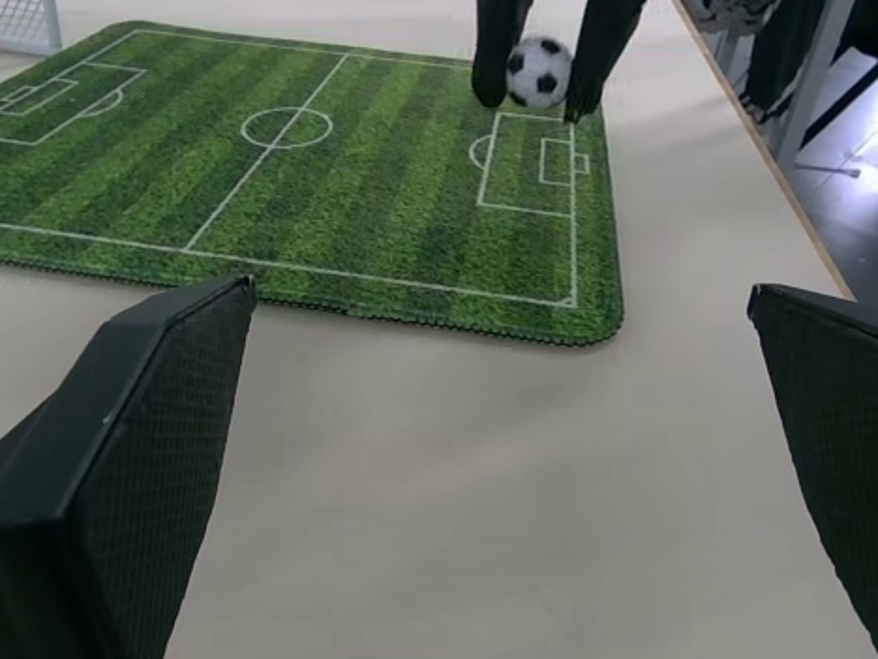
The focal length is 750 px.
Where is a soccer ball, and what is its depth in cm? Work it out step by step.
Position in the image: (541, 61)
Edges: (539, 38), (539, 107)
Size in the image = 107 - 38 = 69 px
Physical size ≈ 2.4 cm
Depth = focal length × physical size / size in the image = 750 × 2.4 / 69 = 26.1 cm
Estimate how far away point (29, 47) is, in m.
0.332
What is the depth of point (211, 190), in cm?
23.9
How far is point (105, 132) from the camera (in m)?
0.270
